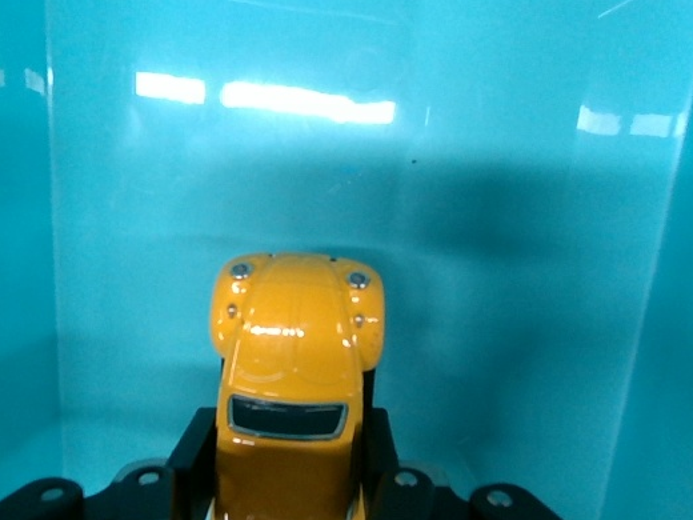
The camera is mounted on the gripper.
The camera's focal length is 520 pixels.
For this photo, is the car at x=296, y=362 or the spot at pixel x=472, y=255 closer to the camera?
car at x=296, y=362
For this photo, is the bin floor at x=492, y=268 or the spot at pixel x=344, y=483 closer to the camera?
spot at pixel x=344, y=483
For this photo, is the spot at pixel x=325, y=283 or the spot at pixel x=692, y=166 closer to the camera?
spot at pixel x=325, y=283
For this photo, is the spot at pixel x=452, y=504 or the spot at pixel x=29, y=376 closer to the camera?
spot at pixel x=452, y=504
Does the spot at pixel x=573, y=314 lie beyond 9.7 inches of the camera?
No
